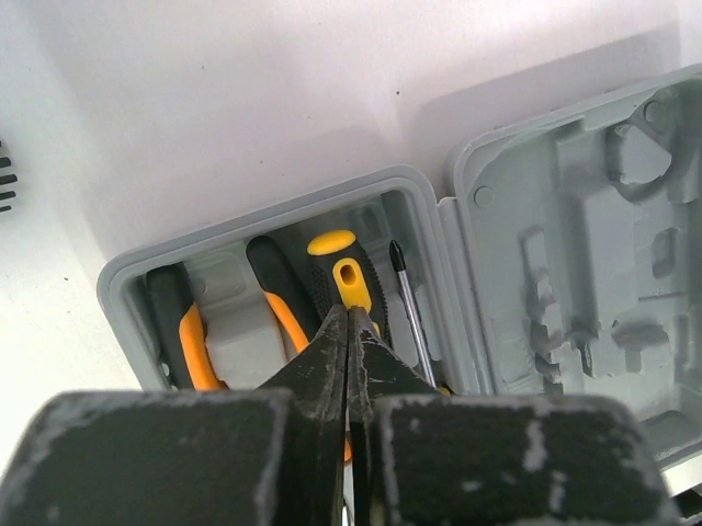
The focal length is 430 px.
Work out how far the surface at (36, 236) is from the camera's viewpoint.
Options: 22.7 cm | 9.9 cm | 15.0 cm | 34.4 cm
15.0 cm
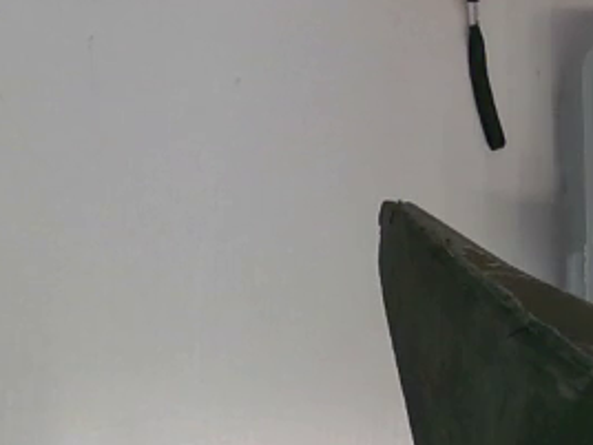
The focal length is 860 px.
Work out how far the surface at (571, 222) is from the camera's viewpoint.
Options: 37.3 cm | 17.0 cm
37.3 cm
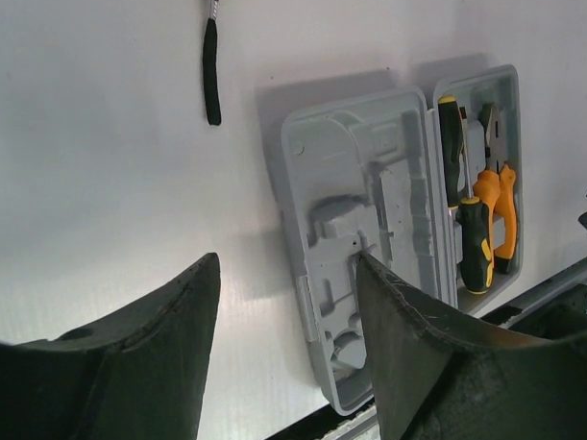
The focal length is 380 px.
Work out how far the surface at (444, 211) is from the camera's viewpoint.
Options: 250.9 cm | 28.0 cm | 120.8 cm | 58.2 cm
28.0 cm
